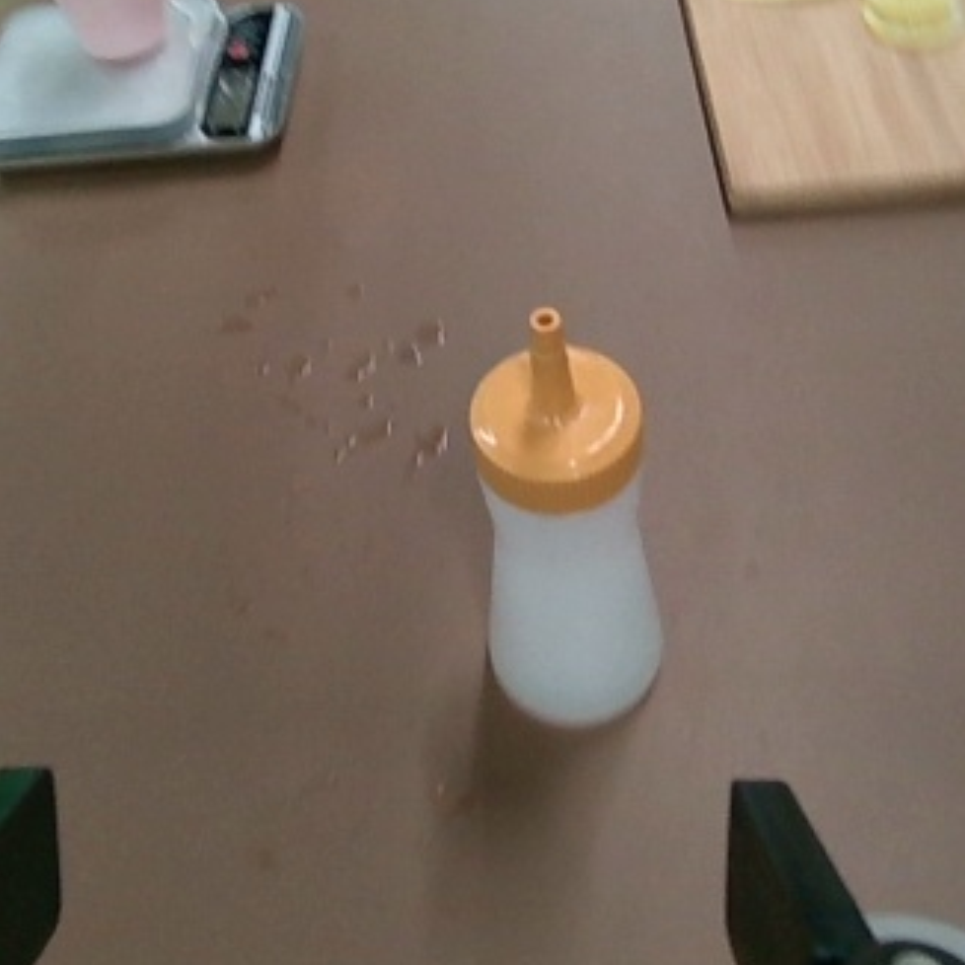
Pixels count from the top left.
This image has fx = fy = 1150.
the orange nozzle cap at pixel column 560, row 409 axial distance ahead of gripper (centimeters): 18.5
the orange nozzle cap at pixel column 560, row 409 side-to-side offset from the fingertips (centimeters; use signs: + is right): 3.7
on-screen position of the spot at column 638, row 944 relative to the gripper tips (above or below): below
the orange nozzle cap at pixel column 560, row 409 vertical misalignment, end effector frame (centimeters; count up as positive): 3.1
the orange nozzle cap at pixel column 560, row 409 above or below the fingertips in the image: above
